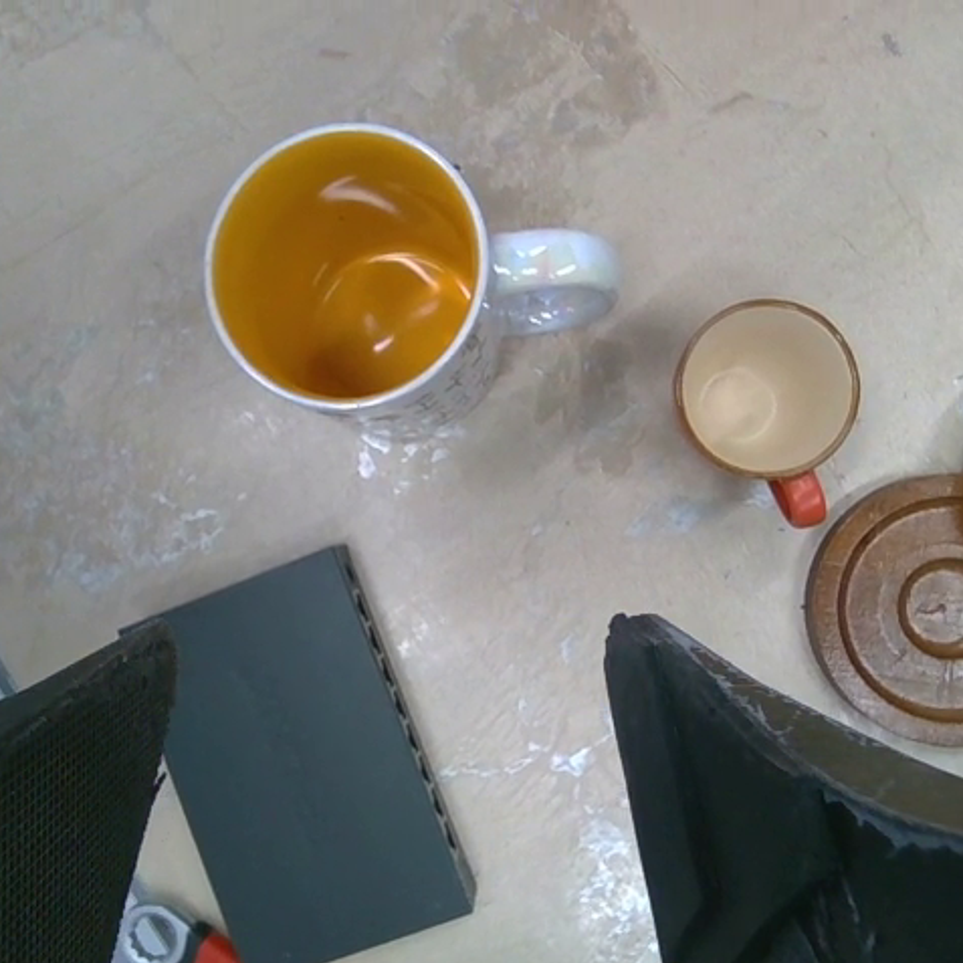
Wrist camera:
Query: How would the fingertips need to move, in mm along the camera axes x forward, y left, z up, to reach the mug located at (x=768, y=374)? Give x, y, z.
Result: 163, -122, 68
